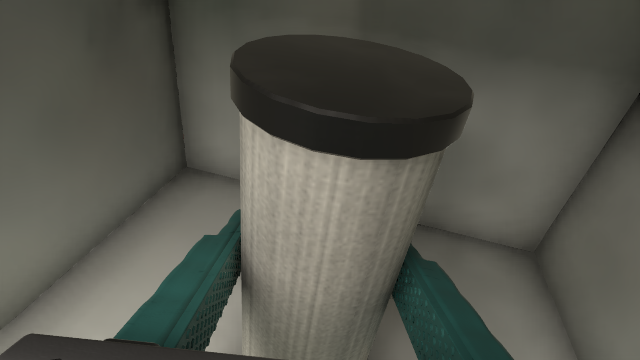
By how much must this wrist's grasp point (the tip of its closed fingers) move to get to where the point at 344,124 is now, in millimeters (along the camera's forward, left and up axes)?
(-123, -7, 47)

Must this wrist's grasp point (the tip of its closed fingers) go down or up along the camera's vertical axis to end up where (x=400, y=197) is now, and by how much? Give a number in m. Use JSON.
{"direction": "up", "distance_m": 0.029}

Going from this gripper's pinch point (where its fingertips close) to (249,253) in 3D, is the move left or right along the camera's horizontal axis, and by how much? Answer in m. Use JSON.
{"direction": "left", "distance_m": 0.027}

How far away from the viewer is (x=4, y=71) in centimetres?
20.1

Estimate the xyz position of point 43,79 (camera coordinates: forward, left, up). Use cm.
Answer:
(22.5, 18.2, 6.6)

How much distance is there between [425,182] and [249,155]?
0.188 feet

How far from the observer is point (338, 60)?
12.1cm

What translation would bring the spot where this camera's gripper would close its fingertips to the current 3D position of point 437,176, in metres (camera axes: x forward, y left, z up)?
(0.147, -0.122, 0.038)

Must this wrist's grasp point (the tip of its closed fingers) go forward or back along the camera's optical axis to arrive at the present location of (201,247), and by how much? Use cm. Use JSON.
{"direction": "back", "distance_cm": 6.3}

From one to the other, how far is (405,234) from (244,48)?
3.39 inches

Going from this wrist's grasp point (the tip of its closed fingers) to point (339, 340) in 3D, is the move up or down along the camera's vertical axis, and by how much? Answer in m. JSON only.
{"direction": "down", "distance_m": 0.033}

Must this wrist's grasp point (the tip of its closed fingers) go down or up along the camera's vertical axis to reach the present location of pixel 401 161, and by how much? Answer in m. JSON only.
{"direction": "up", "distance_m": 0.039}

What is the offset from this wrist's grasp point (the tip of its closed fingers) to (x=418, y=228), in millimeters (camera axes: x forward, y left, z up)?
(179, -112, -21)

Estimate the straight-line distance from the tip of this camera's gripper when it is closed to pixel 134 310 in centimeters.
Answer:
16.6

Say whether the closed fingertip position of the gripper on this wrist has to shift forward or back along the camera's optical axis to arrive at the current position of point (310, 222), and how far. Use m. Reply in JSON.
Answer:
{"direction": "back", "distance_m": 0.100}

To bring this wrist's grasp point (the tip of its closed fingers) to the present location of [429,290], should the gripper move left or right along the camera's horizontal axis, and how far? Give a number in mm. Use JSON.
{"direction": "right", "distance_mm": 44}

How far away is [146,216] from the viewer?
0.347 m

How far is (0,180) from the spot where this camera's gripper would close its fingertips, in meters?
0.201

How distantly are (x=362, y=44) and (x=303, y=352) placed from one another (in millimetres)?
134

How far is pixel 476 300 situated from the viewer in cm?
31.1
